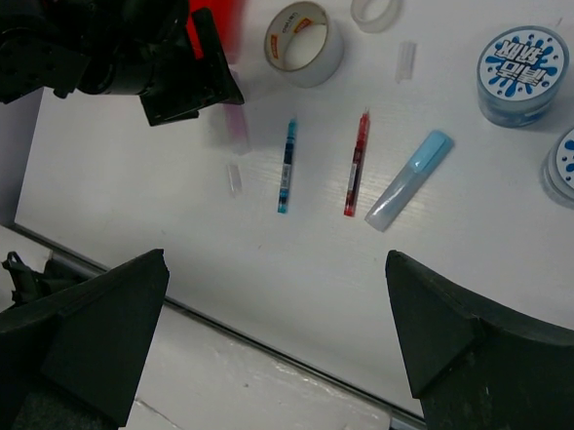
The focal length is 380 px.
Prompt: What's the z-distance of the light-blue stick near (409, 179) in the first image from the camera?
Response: Around 15.6 in

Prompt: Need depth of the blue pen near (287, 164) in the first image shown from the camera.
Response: Around 18.3 in

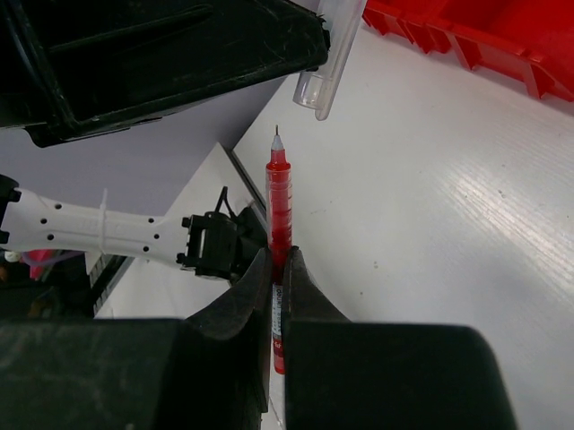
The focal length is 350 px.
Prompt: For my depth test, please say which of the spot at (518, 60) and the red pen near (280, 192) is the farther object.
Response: The spot at (518, 60)

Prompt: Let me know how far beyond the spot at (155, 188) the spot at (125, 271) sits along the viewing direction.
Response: Around 5.3 in

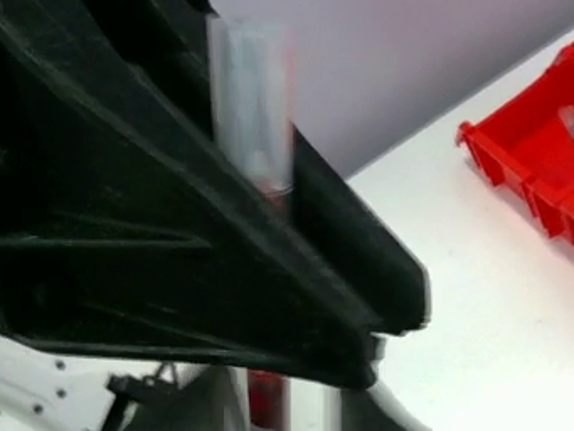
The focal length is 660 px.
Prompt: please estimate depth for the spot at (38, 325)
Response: Around 5.6 in

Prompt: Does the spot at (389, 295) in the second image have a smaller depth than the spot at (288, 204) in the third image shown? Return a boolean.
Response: False

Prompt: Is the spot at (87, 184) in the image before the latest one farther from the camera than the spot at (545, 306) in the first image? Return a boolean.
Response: True

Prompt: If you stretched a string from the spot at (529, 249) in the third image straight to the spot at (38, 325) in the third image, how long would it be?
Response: Around 20.3 in

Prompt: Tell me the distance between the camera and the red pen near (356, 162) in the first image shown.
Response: Around 16.6 in

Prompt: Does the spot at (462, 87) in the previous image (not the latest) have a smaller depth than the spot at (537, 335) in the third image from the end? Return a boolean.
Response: False

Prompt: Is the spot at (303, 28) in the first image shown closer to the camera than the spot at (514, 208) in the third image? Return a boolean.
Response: True

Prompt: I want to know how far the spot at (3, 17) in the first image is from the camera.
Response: Around 9.2 in

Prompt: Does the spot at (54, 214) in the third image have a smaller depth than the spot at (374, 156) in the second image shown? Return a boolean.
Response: True

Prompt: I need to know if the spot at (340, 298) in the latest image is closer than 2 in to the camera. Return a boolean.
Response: False

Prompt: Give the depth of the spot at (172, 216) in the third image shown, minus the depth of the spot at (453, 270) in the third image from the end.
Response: -9.9 in

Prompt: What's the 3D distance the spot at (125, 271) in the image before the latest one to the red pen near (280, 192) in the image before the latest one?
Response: Around 34.2 in

